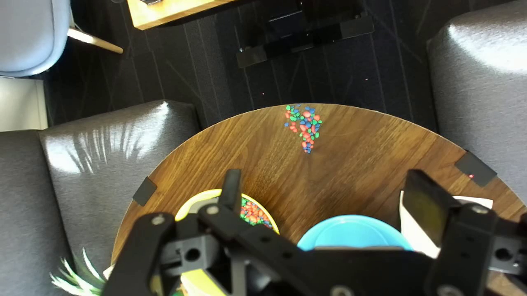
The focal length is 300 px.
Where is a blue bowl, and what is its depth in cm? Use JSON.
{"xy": [348, 230], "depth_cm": 46.4}
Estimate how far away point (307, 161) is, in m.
0.472
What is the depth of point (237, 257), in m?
0.092
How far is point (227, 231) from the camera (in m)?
0.100
